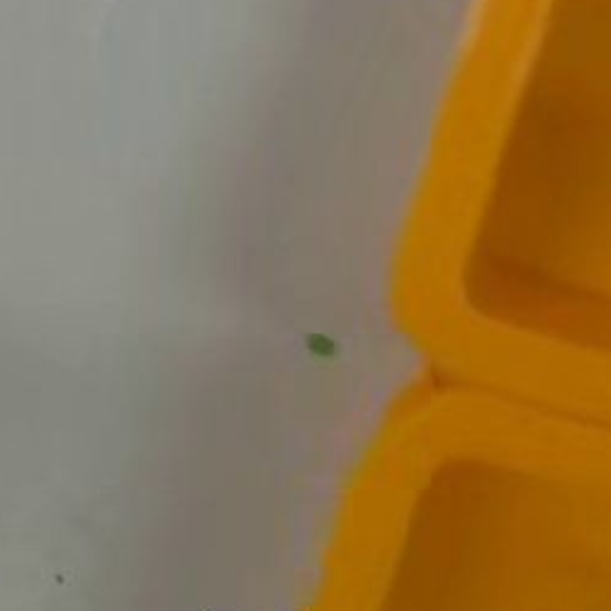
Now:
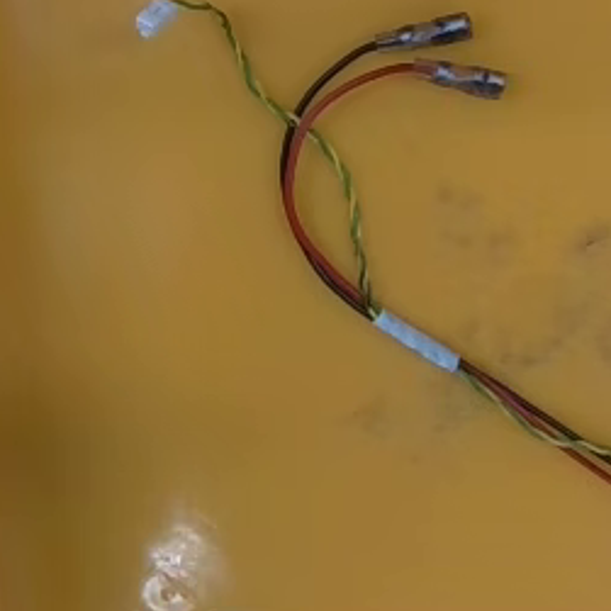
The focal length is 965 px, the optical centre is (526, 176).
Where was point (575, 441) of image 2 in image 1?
out of view
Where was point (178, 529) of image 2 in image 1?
out of view
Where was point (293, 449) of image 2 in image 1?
out of view
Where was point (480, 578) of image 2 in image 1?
out of view
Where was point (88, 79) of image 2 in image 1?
out of view
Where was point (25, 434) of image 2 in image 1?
out of view
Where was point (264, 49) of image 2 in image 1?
out of view
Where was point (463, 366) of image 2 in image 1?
out of view
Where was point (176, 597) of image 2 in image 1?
out of view
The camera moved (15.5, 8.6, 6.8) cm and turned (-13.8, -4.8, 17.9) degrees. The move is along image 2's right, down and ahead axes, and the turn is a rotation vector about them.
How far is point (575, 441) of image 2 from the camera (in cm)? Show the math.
Match in image 1: out of view, so can't triangulate
Depth ≈ 25.3 cm
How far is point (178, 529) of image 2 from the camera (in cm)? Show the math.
Match in image 1: out of view, so can't triangulate
Depth ≈ 25.5 cm
